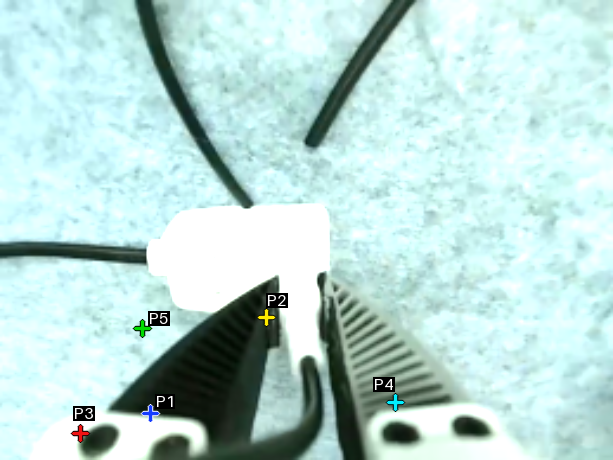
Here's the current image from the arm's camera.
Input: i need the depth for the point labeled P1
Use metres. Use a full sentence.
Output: The point labeled P1 has a depth from the camera of 0.080 m.
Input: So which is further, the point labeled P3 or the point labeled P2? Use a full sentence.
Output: Between the point labeled P2 and the point labeled P3, the one that lies farther from the camera is the point labeled P2.
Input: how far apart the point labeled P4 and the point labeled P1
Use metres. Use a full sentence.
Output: The estimated distance from the point labeled P1 to the point labeled P4 is 0.045 m.
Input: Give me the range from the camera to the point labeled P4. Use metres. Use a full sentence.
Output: From the lens, the point labeled P4 is about 0.082 m away.
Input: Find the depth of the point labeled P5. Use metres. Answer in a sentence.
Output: The distance between the camera and the point labeled P5 comes out to 0.183 m.
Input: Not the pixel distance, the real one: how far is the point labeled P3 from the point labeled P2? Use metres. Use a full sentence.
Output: The segment joining the point labeled P3 and the point labeled P2 has a length of 0.055 m.
